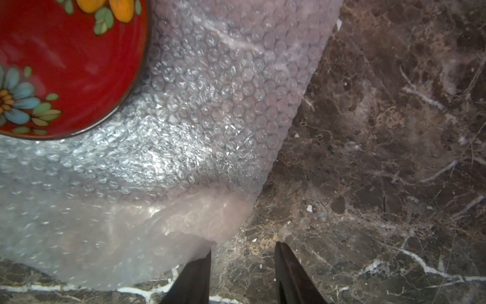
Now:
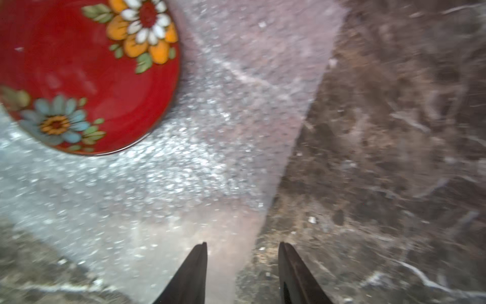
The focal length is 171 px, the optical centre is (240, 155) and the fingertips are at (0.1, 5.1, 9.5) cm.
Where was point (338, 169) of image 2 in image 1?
[340, 153]
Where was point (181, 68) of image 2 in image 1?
[153, 28]
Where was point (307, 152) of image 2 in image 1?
[305, 133]
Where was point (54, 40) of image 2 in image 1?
out of view
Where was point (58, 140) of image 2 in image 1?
[3, 121]
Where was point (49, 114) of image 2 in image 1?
out of view
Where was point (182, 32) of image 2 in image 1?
out of view
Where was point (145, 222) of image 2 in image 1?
[121, 215]
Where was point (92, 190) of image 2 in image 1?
[53, 179]
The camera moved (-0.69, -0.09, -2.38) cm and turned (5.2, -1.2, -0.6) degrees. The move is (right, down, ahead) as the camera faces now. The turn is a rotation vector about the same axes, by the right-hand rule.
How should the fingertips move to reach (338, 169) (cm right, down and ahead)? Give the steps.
Match in image 1: (340, 153)
Lens distortion: small
Without the rotation = (340, 153) rotated by (-5.2, 1.2, 0.6) degrees = (345, 170)
Shift in x = 345 - 338 = 7 px, too small to triangulate
Depth ~ 18.3 cm
Right of the camera = (x - centre x) * depth / focal length = (338 - 240) * 18.3 / 171 = 10.5 cm
Down from the camera = (y - centre y) * depth / focal length = (169 - 155) * 18.3 / 171 = 1.5 cm
Offset = (right, down, depth) - fingertips = (10.5, 1.5, 18.3) - (0.1, 5.1, 9.5) = (10.4, -3.6, 8.8) cm
If I closed now, would that point be between the fingertips? no
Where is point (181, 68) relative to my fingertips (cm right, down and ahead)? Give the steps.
Match in image 1: (153, 28)
Lens distortion: small
Without the rotation = (153, 28) rotated by (-5.2, 1.2, 0.6) degrees = (164, 51)
Shift in x = 164 - 181 = -17 px
Pixels from centre = 164 - 240 = -76 px
Depth = (focal length * move right - pixels from centre * move ahead) / shift = (171 * (-0.69) - (-76) * (-2.38)) / (-17) = (-117.99 - 180.88) / (-17) = -298.87 / (-17) = 17.6 cm
Right of the camera ~ -6.0 cm
Down from the camera ~ -8.4 cm
Offset = (right, down, depth) - fingertips = (-6.0, -8.4, 17.6) - (0.1, 5.1, 9.5) = (-6.1, -13.5, 8.1) cm
If I closed now, would that point be between the fingertips? no
